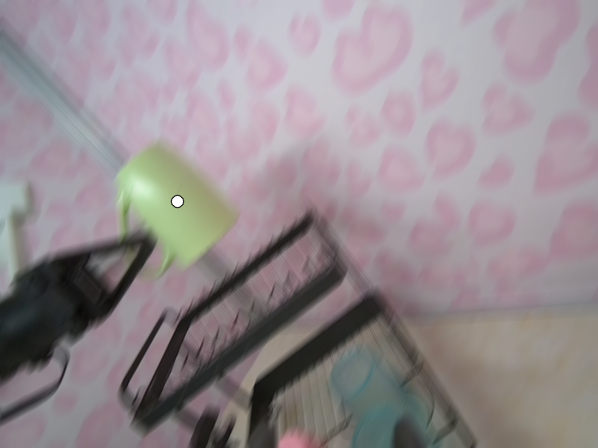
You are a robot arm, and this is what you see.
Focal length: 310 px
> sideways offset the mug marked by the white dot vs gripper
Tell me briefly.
Roughly 5.7 inches left.
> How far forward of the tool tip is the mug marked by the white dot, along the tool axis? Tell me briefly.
Looks like 9.1 inches.
